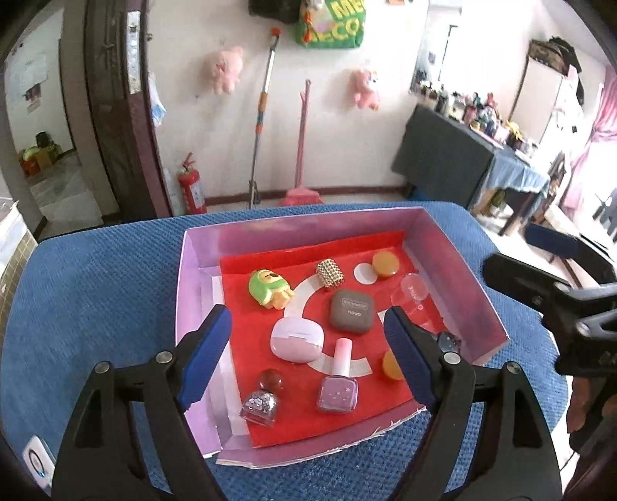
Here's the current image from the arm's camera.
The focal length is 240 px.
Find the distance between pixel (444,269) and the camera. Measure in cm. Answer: 27.8
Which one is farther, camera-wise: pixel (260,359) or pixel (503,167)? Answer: pixel (503,167)
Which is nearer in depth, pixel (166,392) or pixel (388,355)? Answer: pixel (166,392)
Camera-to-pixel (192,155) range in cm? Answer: 116.6
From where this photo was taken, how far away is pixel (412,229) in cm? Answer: 32.5
